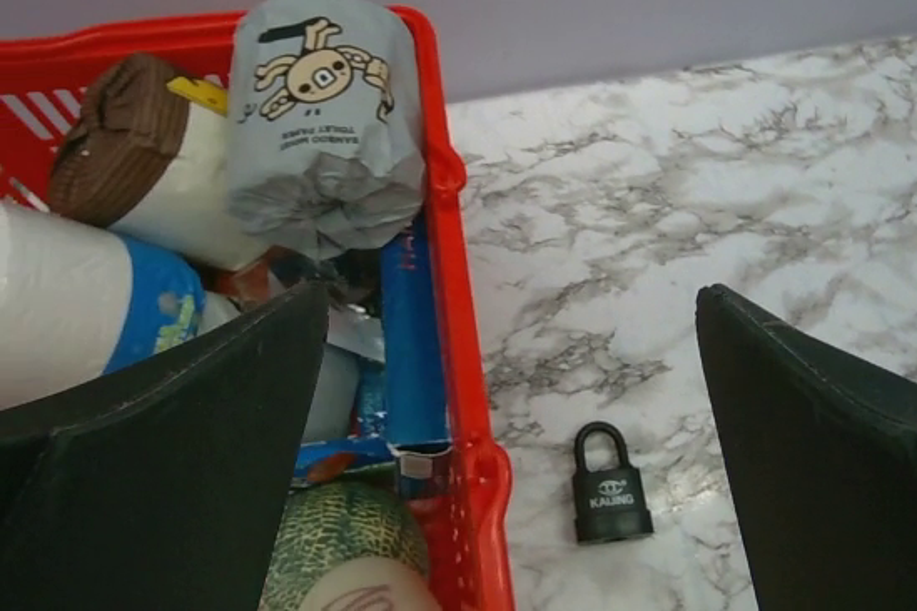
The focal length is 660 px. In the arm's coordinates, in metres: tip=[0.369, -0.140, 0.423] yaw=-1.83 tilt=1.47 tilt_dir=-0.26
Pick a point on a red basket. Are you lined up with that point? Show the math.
Red basket: pixel (45, 72)
Spot straight below the gripper: (506, 469)
Offset right in the picture: about -0.297 m
Offset up in the picture: about 0.236 m
Picture right, in the arm's axes = (cos(yaw), sin(yaw)) = (cos(-1.83), sin(-1.83)) = (-0.256, -0.967)
Picture up, in the arm's axes = (-sin(yaw), cos(yaw)) = (0.967, -0.256)
Move = offset right * picture right + offset up * picture up = -0.297 * (-0.256, -0.967) + 0.236 * (0.967, -0.256) = (0.304, 0.227) m
New position = tip + move = (0.369, -0.140) + (0.304, 0.227) = (0.673, 0.087) m
Length of the move = sqrt(0.304^2 + 0.227^2) = 0.379 m
Lined up (within 0.02 m)? 0.379 >= 0.02, so no
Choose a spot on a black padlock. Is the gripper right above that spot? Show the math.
Black padlock: pixel (610, 498)
Spot straight below the gripper: (506, 469)
Offset right in the picture: about 0.078 m
Offset up in the picture: about 0.029 m, after correcting for the viewing angle (in raw pixels, the point is below the landing spot)
Picture right, in the arm's axes = (cos(yaw), sin(yaw)) = (cos(-1.83), sin(-1.83)) = (-0.256, -0.967)
Picture up, in the arm's axes = (-sin(yaw), cos(yaw)) = (0.967, -0.256)
Move = offset right * picture right + offset up * picture up = 0.078 * (-0.256, -0.967) + 0.029 * (0.967, -0.256) = (0.008, -0.083) m
New position = tip + move = (0.369, -0.140) + (0.008, -0.083) = (0.377, -0.223) m
Length of the move = sqrt(0.008^2 + (-0.083)^2) = 0.083 m
Lined up (within 0.02 m)? 0.083 >= 0.02, so no
